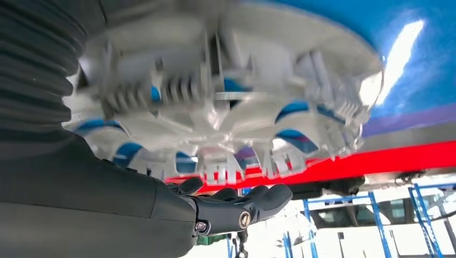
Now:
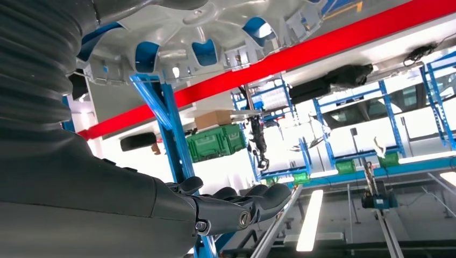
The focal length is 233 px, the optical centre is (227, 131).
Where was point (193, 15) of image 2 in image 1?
[199, 138]
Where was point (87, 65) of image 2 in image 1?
hidden
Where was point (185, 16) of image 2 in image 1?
[191, 138]
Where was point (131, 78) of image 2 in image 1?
hidden
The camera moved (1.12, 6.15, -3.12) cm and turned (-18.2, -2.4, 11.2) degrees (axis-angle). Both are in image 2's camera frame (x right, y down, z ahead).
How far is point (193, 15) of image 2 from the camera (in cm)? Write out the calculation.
Match in image 1: (199, 138)
Lens distortion: small
Corrected for the turn = (199, 138) rotated by (18.2, 2.4, -11.2) degrees = (203, 67)
Shift in y = 67 − 15 = 52 px
Pixels from centre = 67 − 131 = -64 px
Depth = (focal length × move down − pixels from centre × move ahead) / shift = (233 × 6.15 − (-64) × (-3.12)) / 52 = (1432.95 − 199.68) / 52 = 1233.27 / 52 = 23.7 cm
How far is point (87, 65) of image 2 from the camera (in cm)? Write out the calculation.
Match in image 1: hidden, so can't triangulate
Depth ≈ 24.8 cm
